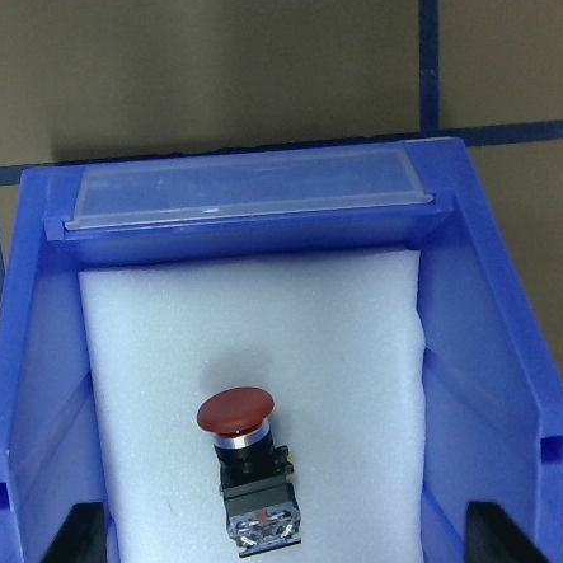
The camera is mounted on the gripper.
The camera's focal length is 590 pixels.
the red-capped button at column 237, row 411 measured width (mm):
36
